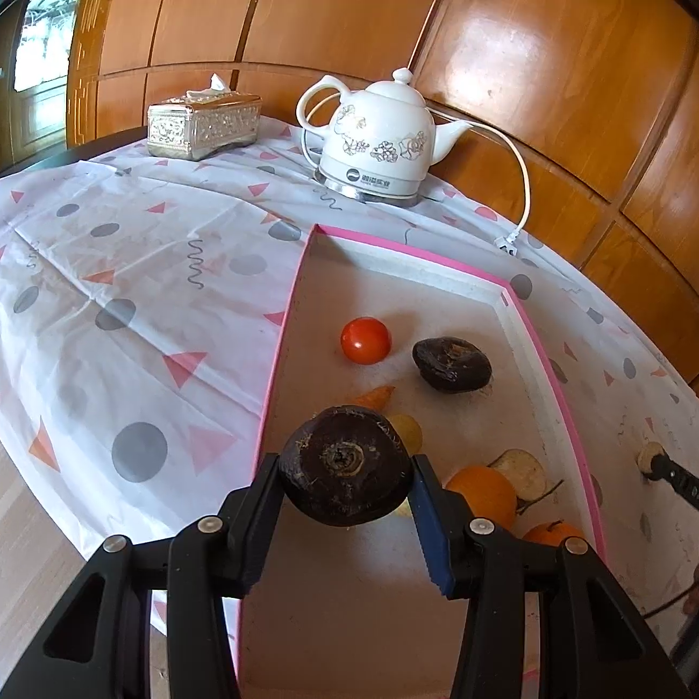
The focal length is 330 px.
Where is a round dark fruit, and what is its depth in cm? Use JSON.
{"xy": [345, 464], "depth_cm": 10.2}
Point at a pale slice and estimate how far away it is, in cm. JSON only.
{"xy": [515, 464], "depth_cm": 15.3}
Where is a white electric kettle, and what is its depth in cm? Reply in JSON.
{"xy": [384, 139], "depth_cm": 32.0}
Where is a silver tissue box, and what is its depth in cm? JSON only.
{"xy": [190, 127], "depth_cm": 33.3}
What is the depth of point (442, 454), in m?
0.175
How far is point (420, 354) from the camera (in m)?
0.192
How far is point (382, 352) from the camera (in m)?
0.190
